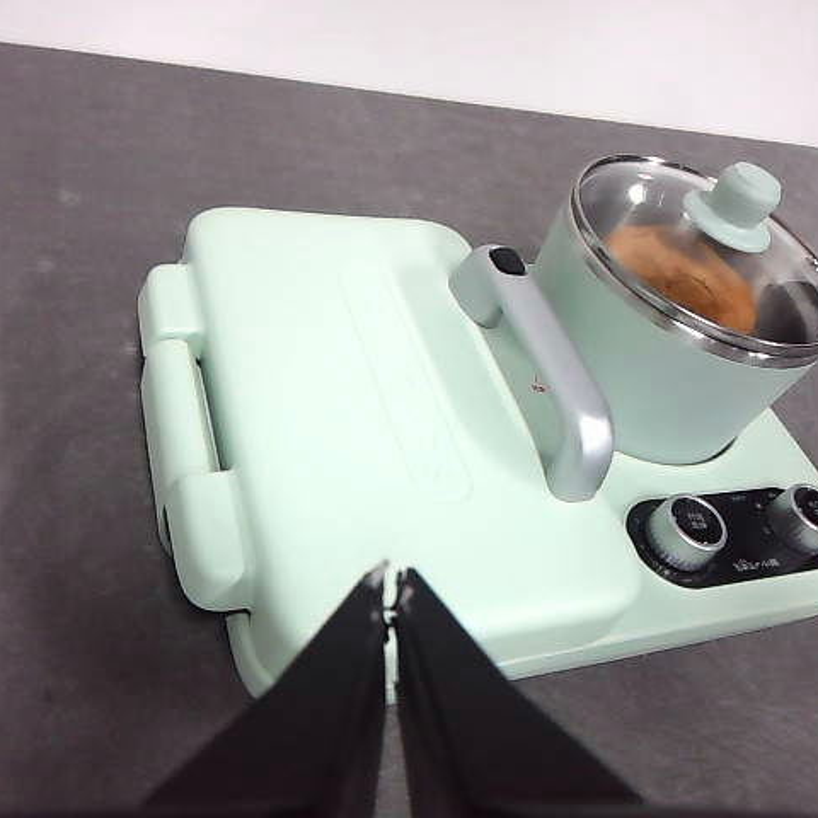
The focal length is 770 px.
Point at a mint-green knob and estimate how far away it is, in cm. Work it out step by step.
Position in the image: (731, 212)
Edge pixels: (717, 238), (754, 165)
Size in the image = √((754 - 717)² + (238 - 165)²) = 82 px
Actual size ≈ 4.1 cm
Distance from the camera = focal length × actual size / size in the image = 770 × 4.1 / 82 = 38.5 cm
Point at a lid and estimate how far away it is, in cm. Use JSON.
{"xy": [687, 242], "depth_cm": 40.5}
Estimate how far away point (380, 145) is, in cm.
67.1
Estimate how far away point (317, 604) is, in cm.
27.6
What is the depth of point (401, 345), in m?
0.378
